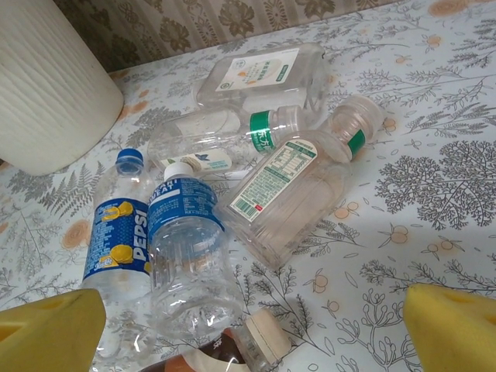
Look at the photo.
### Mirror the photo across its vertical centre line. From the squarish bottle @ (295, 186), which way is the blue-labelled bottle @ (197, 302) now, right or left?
right

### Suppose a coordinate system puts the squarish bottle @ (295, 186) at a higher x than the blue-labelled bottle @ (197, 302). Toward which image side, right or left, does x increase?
right

